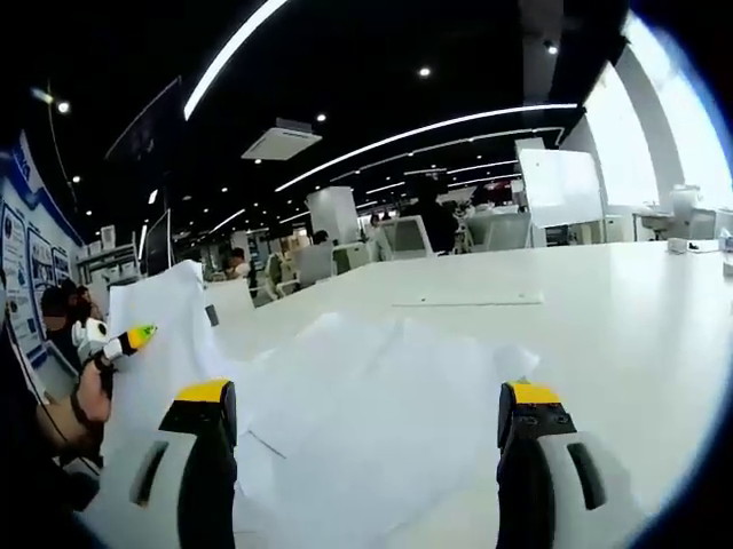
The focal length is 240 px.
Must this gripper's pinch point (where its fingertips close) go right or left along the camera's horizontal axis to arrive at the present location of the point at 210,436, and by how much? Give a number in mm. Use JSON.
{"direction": "left", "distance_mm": 69}

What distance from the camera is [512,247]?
3.283 ft

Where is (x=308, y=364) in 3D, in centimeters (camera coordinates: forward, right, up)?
(31.4, -8.1, -12.1)

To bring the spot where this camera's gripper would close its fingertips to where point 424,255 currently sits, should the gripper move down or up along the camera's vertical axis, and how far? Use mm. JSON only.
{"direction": "up", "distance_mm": 241}

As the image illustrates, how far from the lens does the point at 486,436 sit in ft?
0.449

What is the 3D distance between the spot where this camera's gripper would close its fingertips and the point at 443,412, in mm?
97

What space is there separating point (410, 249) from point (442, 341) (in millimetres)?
1814

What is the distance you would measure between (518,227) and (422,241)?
1.001 metres

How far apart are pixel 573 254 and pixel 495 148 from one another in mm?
5473

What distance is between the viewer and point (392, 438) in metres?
0.161

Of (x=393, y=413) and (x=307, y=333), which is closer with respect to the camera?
(x=393, y=413)

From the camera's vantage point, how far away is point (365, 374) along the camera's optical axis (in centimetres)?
26.7

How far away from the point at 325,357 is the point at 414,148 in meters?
5.350

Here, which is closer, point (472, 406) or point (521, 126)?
point (472, 406)

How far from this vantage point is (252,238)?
4675 millimetres

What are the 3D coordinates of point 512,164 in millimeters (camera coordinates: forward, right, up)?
(4471, 3431, 2686)

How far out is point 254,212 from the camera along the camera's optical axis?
461.7 cm

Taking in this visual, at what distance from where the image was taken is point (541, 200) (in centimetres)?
138.6

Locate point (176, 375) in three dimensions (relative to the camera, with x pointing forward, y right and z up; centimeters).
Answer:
(19.5, -21.8, -11.3)

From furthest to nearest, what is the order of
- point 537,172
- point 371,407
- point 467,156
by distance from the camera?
point 467,156
point 537,172
point 371,407

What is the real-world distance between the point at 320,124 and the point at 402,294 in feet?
11.985

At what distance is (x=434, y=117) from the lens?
335.8 cm

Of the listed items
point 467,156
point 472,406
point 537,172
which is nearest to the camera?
point 472,406

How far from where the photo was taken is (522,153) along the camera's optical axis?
1.322 metres

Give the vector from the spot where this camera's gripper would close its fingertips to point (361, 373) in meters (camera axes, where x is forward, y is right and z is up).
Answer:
(0.144, -0.018, -0.059)

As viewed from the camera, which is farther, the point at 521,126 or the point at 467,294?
the point at 521,126

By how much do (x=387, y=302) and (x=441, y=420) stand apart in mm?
365
